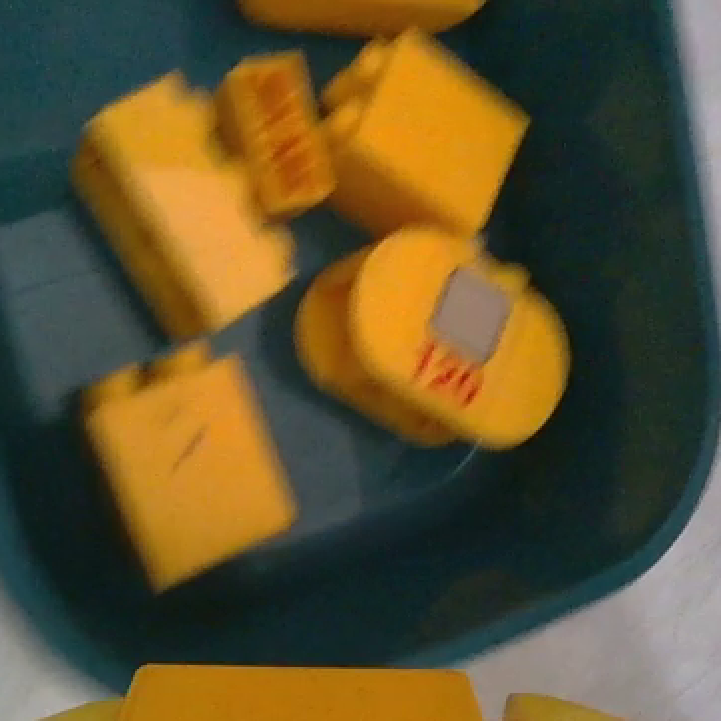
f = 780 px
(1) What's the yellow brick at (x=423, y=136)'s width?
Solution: about 0.048 meters
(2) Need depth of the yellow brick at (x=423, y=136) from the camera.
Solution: about 0.180 meters
